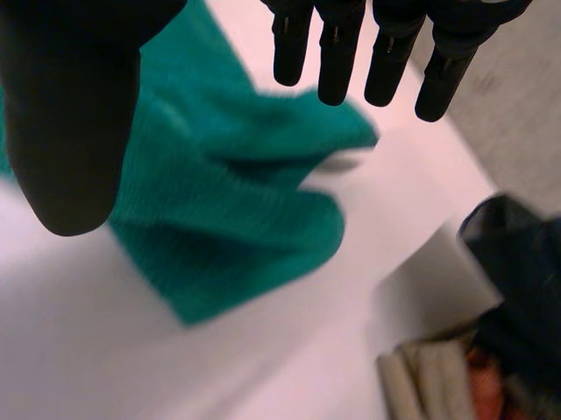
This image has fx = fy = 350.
Q1. Okay, how far behind pixel (x=102, y=226) does pixel (x=235, y=97) sit? Measure in cm.
A1. approximately 7.9 cm

Q2. Okay, how far behind pixel (x=45, y=332) does pixel (x=252, y=251) sit? Measure in cm.
A2. approximately 6.8 cm

Q3. Okay, how far behind pixel (x=163, y=305) does pixel (x=490, y=354) sit? Measure in cm.
A3. approximately 4.1 cm

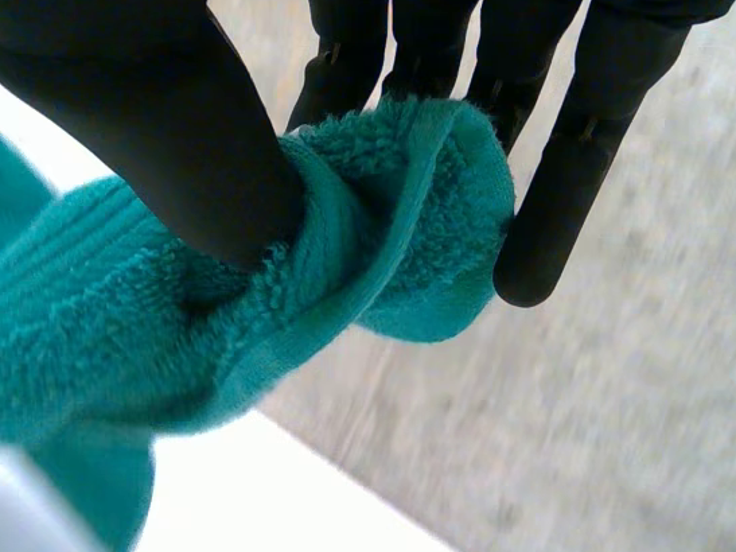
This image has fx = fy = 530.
Q4. Okay, how far behind pixel (x=606, y=263) does pixel (x=358, y=395) sit? Measure in cm.
A4. approximately 11.9 cm

